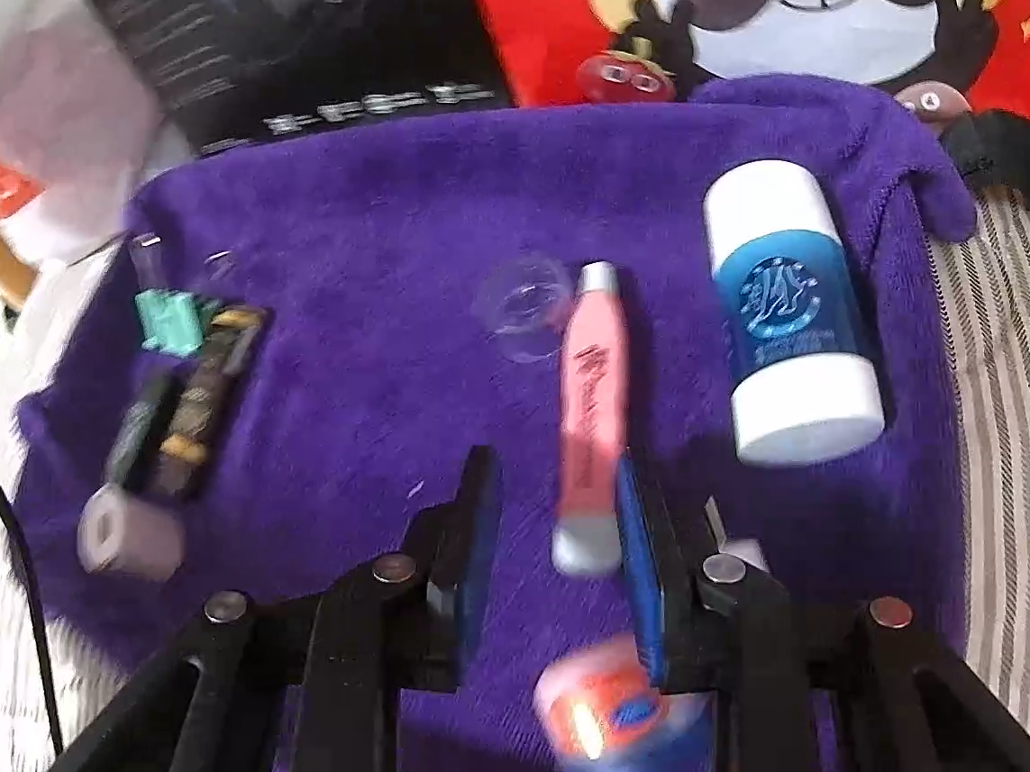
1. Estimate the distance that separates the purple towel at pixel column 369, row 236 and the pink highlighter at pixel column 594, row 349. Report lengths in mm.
Approximately 110 mm.
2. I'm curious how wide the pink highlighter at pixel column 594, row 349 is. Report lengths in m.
Approximately 0.016 m.
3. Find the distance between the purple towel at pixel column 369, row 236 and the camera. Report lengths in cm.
Approximately 20.7 cm.
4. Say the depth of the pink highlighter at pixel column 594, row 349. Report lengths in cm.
Approximately 14.9 cm.
